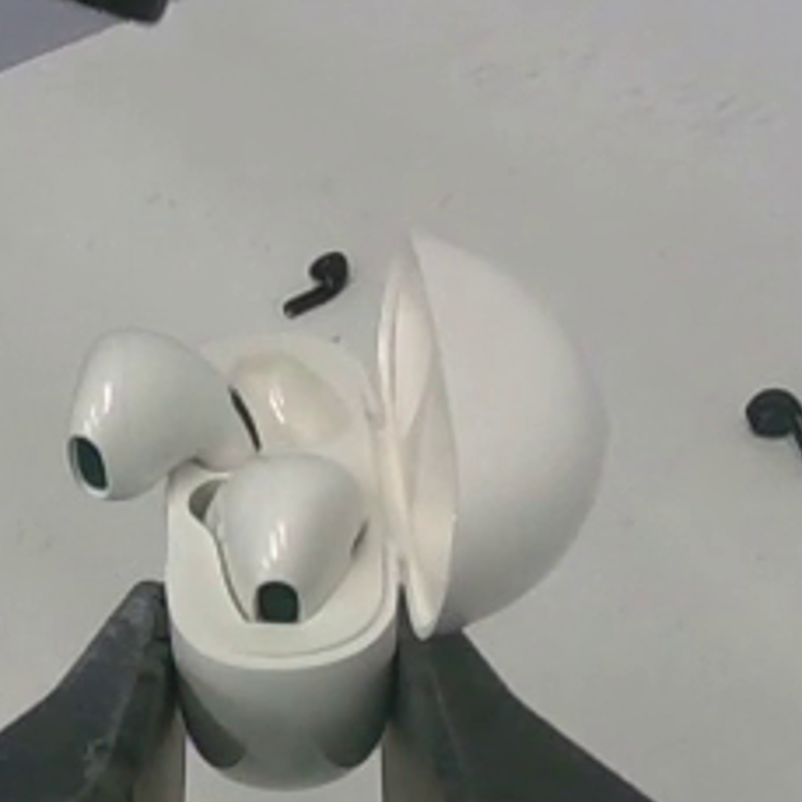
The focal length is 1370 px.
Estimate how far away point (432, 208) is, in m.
0.549
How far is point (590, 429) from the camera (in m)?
0.117
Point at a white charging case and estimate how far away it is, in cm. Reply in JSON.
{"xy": [474, 443], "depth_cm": 11.2}
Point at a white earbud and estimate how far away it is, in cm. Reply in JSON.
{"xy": [152, 408], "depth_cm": 12.5}
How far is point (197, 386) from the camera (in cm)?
13.0
